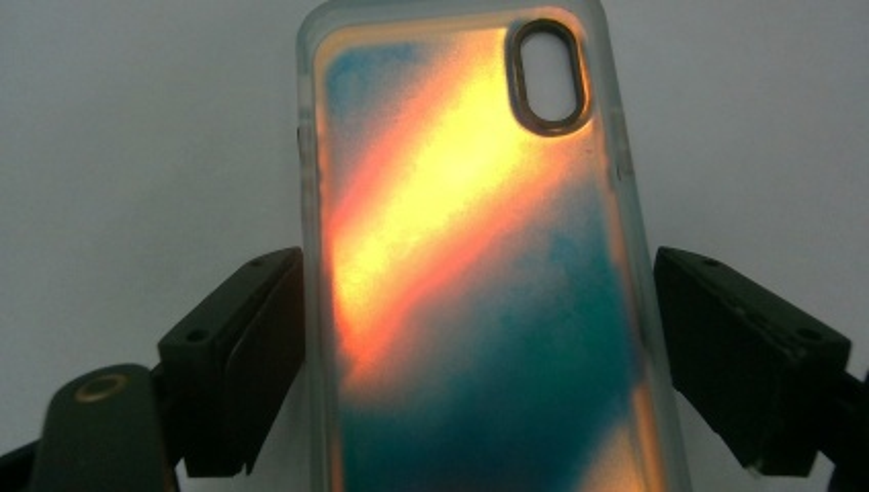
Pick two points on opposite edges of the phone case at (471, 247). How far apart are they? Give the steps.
True span ≈ 6.9 cm
Edge pixels: (306, 253), (644, 241)
Span in the image = √((644 − 306)² + (253 − 241)²) = 338 px
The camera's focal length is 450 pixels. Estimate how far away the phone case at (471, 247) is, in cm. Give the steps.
Depth = focal length × true span ÷ span in the image = 450 × 6.9 ÷ 338 = 9.2 cm
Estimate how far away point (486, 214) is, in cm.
9.2
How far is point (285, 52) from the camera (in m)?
0.117
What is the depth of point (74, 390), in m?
0.058
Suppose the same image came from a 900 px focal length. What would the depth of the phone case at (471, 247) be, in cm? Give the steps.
Depth = focal length × true span ÷ span in the image = 900 × 6.9 ÷ 338 = 18.4 cm
